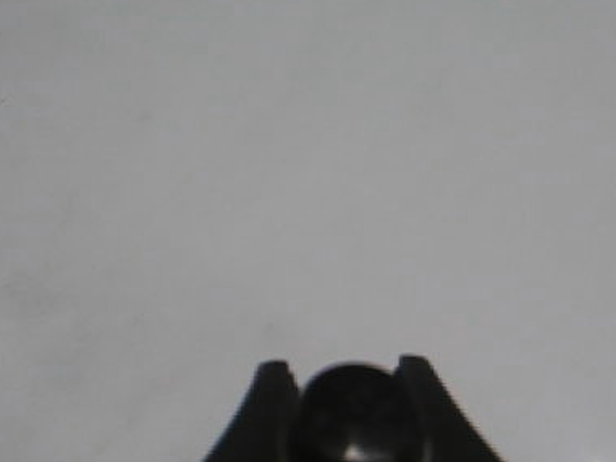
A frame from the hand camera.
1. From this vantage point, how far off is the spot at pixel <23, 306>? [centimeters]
Around 26.9 centimeters.
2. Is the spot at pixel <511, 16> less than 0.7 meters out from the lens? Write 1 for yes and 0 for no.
1
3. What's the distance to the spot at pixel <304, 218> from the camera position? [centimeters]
It's roughly 27.5 centimeters from the lens.
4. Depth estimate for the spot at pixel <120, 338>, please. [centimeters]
Somewhere near 25.6 centimeters.
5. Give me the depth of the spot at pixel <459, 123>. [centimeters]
Estimated at 29.3 centimeters.
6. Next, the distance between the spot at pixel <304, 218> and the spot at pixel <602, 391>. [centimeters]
Somewhere around 11.1 centimeters.
